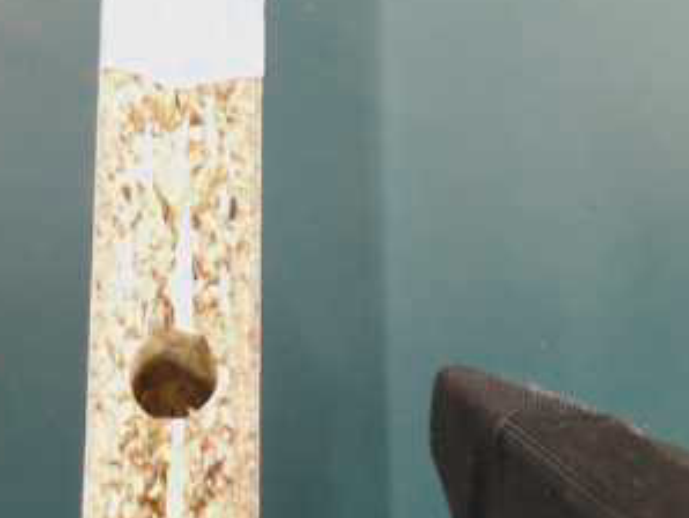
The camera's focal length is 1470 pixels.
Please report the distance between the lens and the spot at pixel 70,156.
The spot at pixel 70,156 appears at a camera distance of 19.2cm.
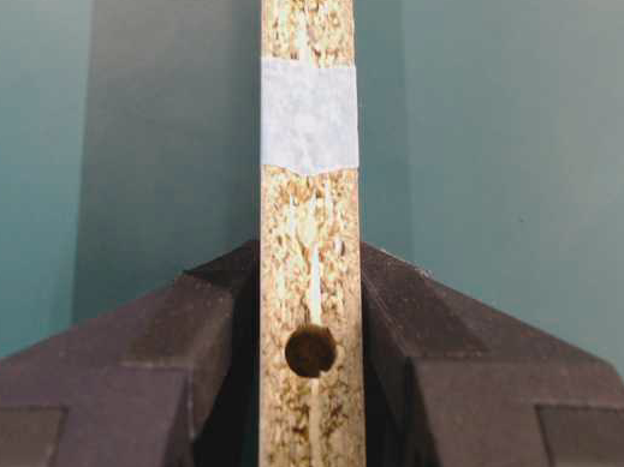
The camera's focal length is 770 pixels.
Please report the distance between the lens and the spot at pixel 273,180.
The spot at pixel 273,180 appears at a camera distance of 13.3cm.
